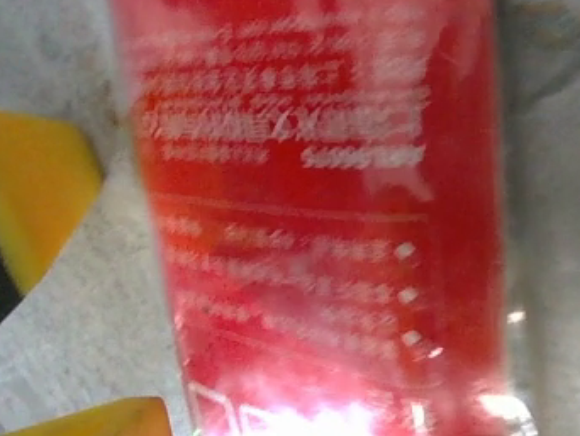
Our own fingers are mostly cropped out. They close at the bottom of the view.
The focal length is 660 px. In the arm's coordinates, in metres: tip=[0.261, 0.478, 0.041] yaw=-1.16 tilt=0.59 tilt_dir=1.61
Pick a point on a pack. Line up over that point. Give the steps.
Pack: at (317, 192)
Spot straight below the gripper: (419, 402)
Offset right in the picture ~ -0.015 m
Offset up in the picture ~ 0.031 m
Picture right, in the arm's axes = (cos(yaw), sin(yaw)) = (cos(-1.16), sin(-1.16)) = (0.399, -0.917)
Picture up, in the arm's axes = (-sin(yaw), cos(yaw)) = (0.917, 0.399)
Move = offset right * picture right + offset up * picture up = -0.015 * (0.399, -0.917) + 0.031 * (0.917, 0.399) = (0.022, 0.026) m
Target = tip + move = (0.261, 0.478) + (0.022, 0.026) = (0.283, 0.504) m
Distance to move = sqrt(0.022**2 + 0.026**2) = 0.034 m
Lined up already (within 0.02 m)? 0.034 >= 0.02, so no
